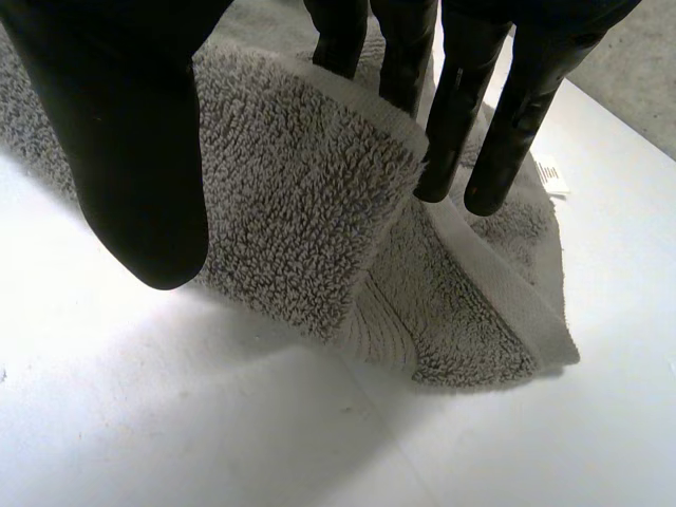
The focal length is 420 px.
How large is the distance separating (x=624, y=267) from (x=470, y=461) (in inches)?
8.01

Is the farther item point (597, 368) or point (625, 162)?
point (625, 162)

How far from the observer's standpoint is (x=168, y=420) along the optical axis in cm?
13.0

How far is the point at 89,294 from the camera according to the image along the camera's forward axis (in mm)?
146

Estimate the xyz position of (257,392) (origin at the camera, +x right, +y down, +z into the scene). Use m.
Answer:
(-0.027, 0.049, 0.144)

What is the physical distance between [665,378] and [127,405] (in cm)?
25.9

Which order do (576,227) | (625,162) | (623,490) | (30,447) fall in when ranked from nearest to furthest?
(30,447), (623,490), (576,227), (625,162)

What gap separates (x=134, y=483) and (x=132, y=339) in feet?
0.146

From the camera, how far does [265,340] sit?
0.512 feet

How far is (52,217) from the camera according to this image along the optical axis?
0.160 m

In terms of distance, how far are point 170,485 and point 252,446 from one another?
26mm

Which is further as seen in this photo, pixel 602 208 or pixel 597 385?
pixel 602 208

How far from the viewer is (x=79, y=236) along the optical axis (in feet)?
0.523

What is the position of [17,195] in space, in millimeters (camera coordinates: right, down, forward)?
(-124, -21, 161)

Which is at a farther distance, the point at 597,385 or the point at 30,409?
the point at 597,385

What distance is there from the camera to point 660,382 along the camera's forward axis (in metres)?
0.216

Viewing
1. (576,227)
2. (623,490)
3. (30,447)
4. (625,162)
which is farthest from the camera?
(625,162)

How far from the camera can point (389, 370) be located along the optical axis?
0.166 meters

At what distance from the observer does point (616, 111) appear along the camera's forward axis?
52.4cm

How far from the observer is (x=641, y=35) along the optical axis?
488 millimetres

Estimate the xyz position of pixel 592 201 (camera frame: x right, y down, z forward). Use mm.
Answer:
(208, -39, 333)

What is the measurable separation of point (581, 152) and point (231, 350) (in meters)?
0.389

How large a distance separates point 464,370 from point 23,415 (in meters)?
0.154
